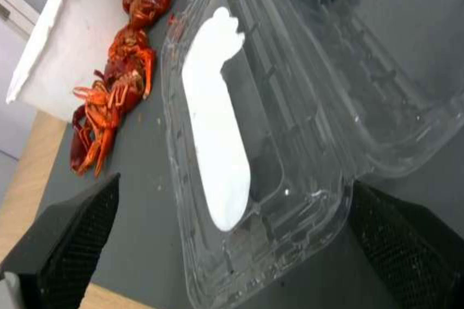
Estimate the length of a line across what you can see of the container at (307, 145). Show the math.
True size ≈ 17.7 cm
Edges: (167, 145), (441, 145)
Size in pixels = 441 - 167 = 274 px
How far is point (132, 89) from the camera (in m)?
0.281
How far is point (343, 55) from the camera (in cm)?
14.1
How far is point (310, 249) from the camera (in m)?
0.122
